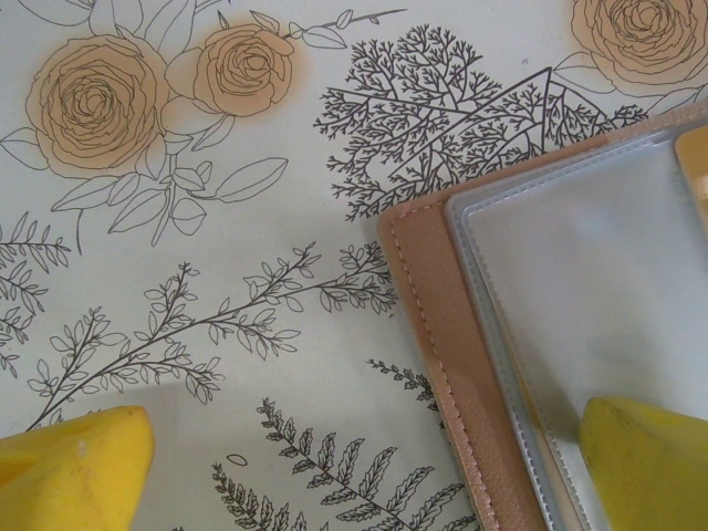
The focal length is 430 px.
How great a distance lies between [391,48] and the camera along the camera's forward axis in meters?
0.113

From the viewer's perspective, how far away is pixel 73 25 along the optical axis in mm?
119

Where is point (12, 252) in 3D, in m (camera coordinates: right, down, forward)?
(-0.092, -0.004, 0.114)

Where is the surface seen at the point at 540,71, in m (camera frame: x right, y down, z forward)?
(0.047, -0.050, 0.110)

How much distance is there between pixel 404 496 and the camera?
0.337ft

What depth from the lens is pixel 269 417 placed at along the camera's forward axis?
10.6cm

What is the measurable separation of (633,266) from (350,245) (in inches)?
2.74

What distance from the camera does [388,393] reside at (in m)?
0.105

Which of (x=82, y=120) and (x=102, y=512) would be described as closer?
(x=102, y=512)

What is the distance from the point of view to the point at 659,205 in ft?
0.345

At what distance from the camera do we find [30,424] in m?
0.110

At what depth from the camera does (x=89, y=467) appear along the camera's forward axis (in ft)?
0.246

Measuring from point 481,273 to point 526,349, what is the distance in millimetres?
21

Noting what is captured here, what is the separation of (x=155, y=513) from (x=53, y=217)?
81 mm

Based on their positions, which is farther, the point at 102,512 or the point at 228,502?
the point at 228,502

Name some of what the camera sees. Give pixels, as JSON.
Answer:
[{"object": "clear sleeve", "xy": [586, 267]}]

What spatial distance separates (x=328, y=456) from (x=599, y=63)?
0.120m
